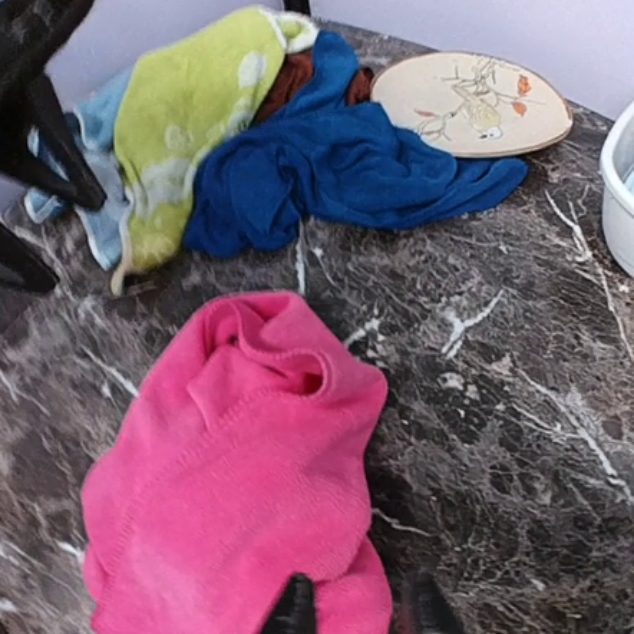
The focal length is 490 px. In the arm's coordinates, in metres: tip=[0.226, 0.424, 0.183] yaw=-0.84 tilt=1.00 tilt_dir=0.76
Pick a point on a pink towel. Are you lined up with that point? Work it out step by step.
Pink towel: pixel (230, 486)
Spot straight below the gripper: (373, 605)
Gap right in the image: about -0.067 m
Gap up in the image: about 0.054 m
Image right, in the arm's axes = (cos(yaw), sin(yaw)) = (cos(-0.84), sin(-0.84)) = (0.667, -0.745)
Image up, in the arm's axes = (-sin(yaw), cos(yaw)) = (0.745, 0.667)
Move = gap right * image right + gap up * image up = -0.067 * (0.667, -0.745) + 0.054 * (0.745, 0.667) = (-0.004, 0.086) m
Goal = tip + move = (0.226, 0.424) + (-0.004, 0.086) = (0.222, 0.510) m
Length of the move = sqrt((-0.004)^2 + 0.086^2) = 0.086 m
Lined up (within 0.02 m)? 0.086 >= 0.02, so no
